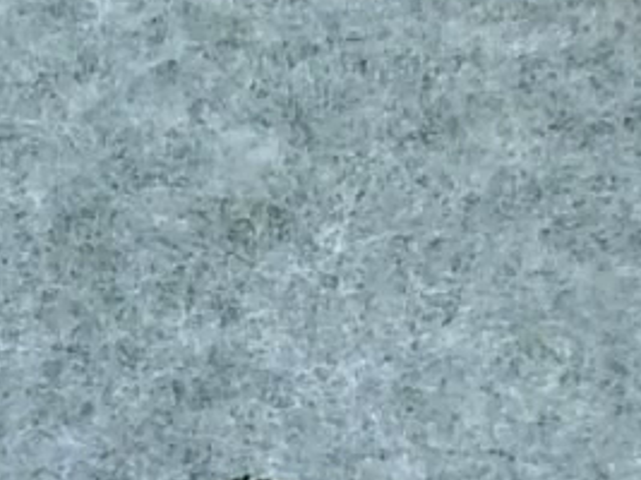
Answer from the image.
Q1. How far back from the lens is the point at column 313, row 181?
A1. 13.6 cm

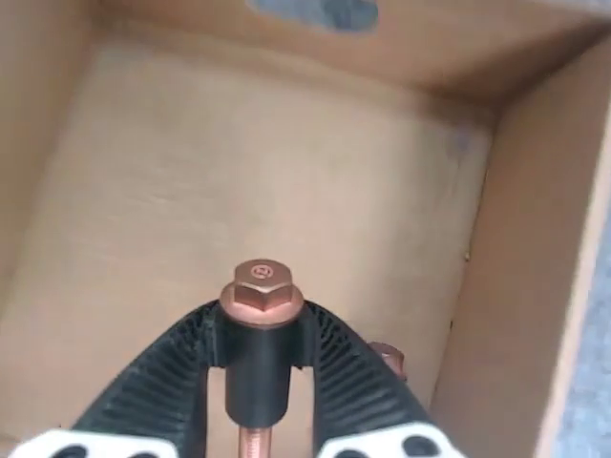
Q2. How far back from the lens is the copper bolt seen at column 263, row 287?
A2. 10.6 cm

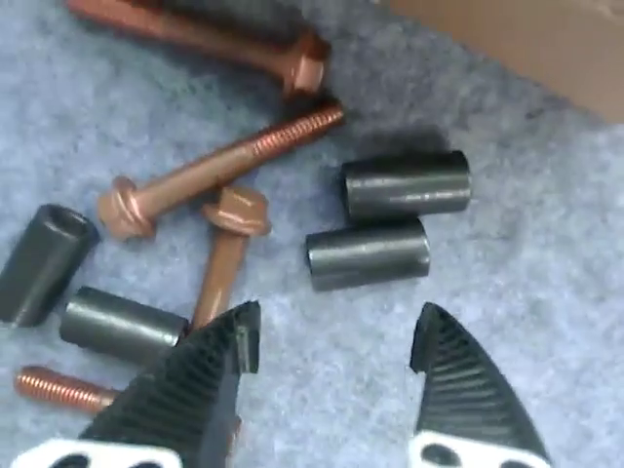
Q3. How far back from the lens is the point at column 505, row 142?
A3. 13.1 cm

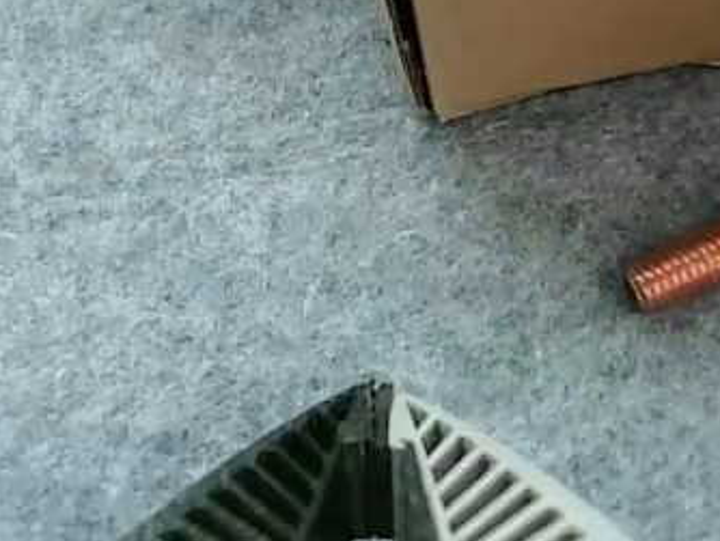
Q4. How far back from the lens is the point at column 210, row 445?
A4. 15.7 cm

